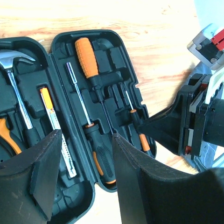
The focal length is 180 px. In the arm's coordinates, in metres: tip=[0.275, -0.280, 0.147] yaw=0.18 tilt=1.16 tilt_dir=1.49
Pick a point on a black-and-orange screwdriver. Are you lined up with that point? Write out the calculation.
Black-and-orange screwdriver: pixel (96, 142)
Where the gripper would land if lowered straight down: (45, 141)
Error right in the picture ≈ 0.077 m
Error up in the picture ≈ 0.001 m
Picture right, in the arm's axes = (cos(yaw), sin(yaw)) = (cos(0.18), sin(0.18)) = (0.984, 0.179)
Picture up, in the arm's axes = (-sin(yaw), cos(yaw)) = (-0.179, 0.984)
Move = error right · picture right + error up · picture up = 0.077 · (0.984, 0.179) + 0.001 · (-0.179, 0.984) = (0.076, 0.015) m
Goal = tip + move = (0.275, -0.280) + (0.076, 0.015) = (0.351, -0.265) m
Length of the move = √(0.076² + 0.015²) = 0.077 m
Lined up (within 0.02 m)? 0.077 ≥ 0.02, so no
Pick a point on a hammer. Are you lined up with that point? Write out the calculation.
Hammer: pixel (5, 58)
Where the gripper would land if lowered straight down: (45, 141)
Error right in the picture ≈ -0.061 m
Error up in the picture ≈ 0.100 m
Picture right, in the arm's axes = (cos(yaw), sin(yaw)) = (cos(0.18), sin(0.18)) = (0.984, 0.179)
Picture up, in the arm's axes = (-sin(yaw), cos(yaw)) = (-0.179, 0.984)
Move = error right · picture right + error up · picture up = -0.061 · (0.984, 0.179) + 0.100 · (-0.179, 0.984) = (-0.078, 0.087) m
Goal = tip + move = (0.275, -0.280) + (-0.078, 0.087) = (0.197, -0.193) m
Length of the move = √((-0.078)² + 0.087²) = 0.117 m
Lined up (within 0.02 m)? 0.117 ≥ 0.02, so no
